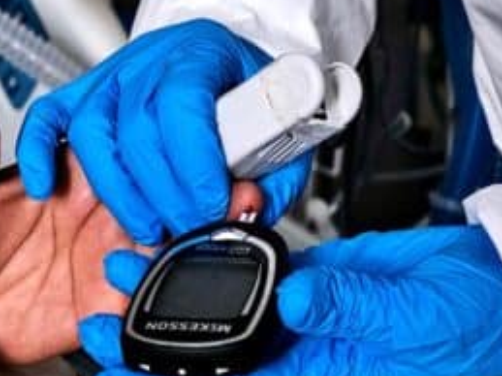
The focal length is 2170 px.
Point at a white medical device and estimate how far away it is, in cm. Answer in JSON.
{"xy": [285, 113], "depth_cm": 100.3}
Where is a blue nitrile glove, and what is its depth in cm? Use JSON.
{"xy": [351, 332], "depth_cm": 98.0}
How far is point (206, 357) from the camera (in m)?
0.963
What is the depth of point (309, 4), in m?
1.111
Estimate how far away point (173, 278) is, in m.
0.997
